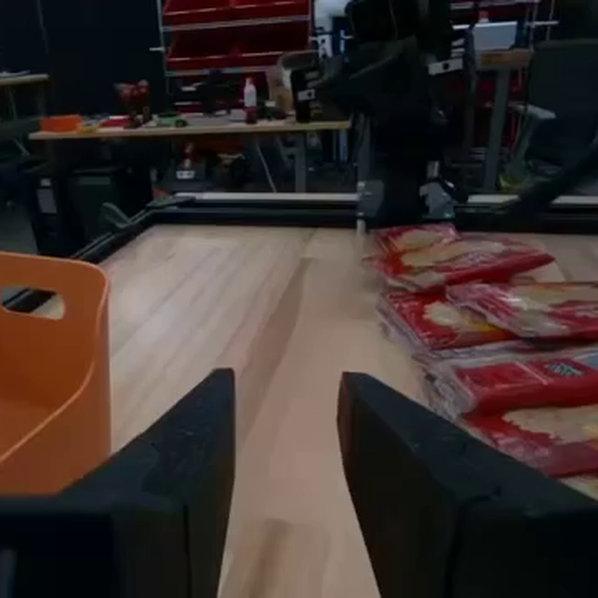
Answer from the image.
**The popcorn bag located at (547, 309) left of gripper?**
no

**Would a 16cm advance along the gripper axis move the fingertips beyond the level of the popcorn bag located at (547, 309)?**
no

